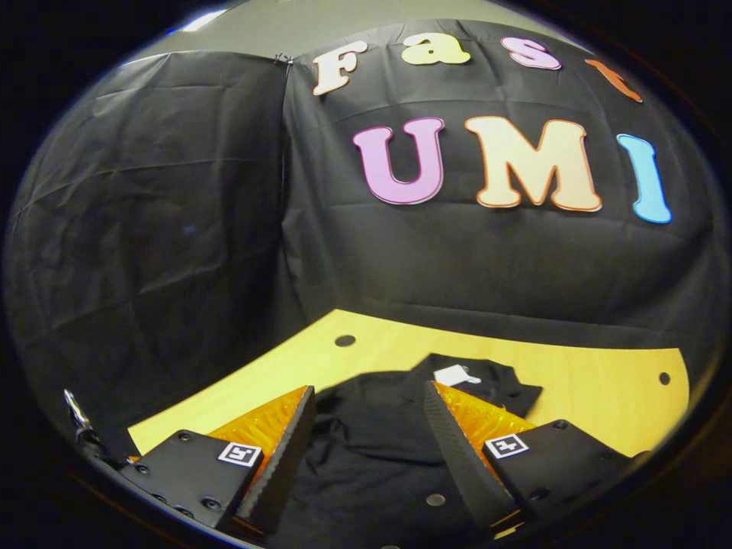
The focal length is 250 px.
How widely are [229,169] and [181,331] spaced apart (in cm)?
65.8

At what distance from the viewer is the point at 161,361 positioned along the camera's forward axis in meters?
0.508

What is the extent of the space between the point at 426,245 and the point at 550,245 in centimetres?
36.8

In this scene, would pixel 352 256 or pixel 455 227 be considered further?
pixel 352 256

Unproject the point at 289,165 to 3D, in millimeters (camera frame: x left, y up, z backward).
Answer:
(276, 466, -821)

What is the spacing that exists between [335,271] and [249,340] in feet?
1.425

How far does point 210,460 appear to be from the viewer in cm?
4.6

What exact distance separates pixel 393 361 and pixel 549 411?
35.3 centimetres

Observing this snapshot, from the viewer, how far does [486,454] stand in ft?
0.189

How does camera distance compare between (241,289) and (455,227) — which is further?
(241,289)

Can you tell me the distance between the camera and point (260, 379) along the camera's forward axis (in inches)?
18.11

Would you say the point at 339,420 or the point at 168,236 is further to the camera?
the point at 168,236

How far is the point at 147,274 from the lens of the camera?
0.512 metres

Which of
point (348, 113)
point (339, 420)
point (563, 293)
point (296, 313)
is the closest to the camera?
point (339, 420)

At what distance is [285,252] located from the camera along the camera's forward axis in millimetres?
915

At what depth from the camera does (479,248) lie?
0.645 metres

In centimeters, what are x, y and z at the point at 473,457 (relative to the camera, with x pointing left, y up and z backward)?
(-3.9, -7.2, -5.9)

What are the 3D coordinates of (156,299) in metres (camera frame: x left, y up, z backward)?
(0.600, -0.061, -0.531)

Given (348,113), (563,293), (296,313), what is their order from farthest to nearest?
(296,313) → (348,113) → (563,293)

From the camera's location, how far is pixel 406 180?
2.234 ft

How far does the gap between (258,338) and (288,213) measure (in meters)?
0.547

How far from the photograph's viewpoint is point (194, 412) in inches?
13.28

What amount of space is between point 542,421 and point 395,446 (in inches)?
10.64
